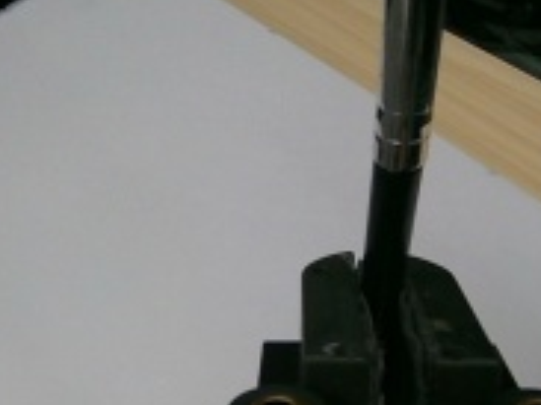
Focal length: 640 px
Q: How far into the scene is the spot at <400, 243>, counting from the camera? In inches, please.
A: 3.5
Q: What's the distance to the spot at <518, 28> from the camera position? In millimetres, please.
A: 1342
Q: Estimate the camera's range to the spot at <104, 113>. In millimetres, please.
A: 460
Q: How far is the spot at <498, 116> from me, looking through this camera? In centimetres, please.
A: 41.8
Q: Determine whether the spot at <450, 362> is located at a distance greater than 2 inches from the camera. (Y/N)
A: Y
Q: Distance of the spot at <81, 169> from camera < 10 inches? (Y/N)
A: N
